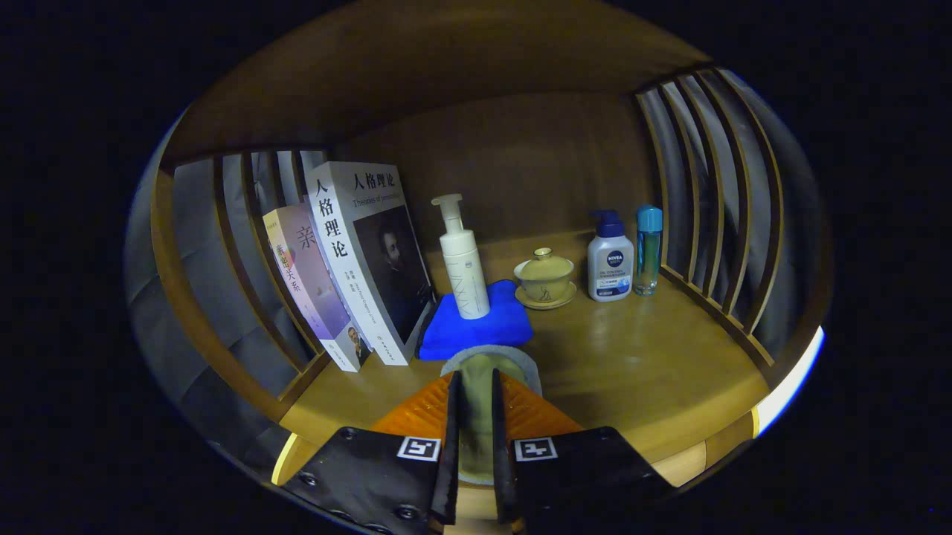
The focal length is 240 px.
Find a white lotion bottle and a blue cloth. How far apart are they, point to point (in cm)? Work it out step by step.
White lotion bottle: pixel (457, 242), depth: about 27.7 cm
Blue cloth: pixel (454, 333), depth: about 27.4 cm
Offset across the image: about 12.0 cm
Depth offset = 27.7 - 27.4 = 0.3 cm
Straight-line distance = sqrt(offset across the image^2 + depth offset^2) = sqrt(12.0^2 + 0.3^2) = 12.0 cm
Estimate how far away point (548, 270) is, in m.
0.300
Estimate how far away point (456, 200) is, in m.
0.269
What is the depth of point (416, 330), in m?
0.301
